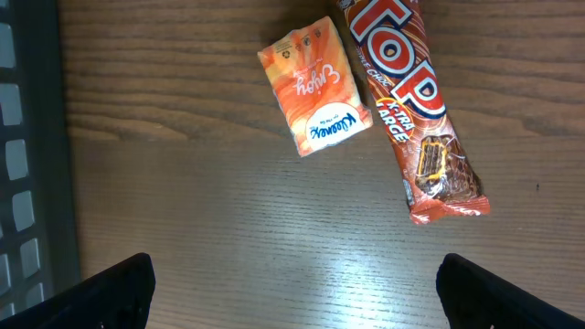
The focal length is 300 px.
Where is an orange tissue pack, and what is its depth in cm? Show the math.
Location: (305, 64)
Edges: (292, 31), (339, 143)
Size in the image = sqrt((339 - 292)**2 + (143 - 31)**2) = 121 px
True size ~ 7.5 cm
Depth = focal length * true size / size in the image = 300 * 7.5 / 121 = 18.6 cm
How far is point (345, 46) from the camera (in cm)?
20.4
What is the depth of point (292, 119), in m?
0.19
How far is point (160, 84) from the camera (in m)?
0.23
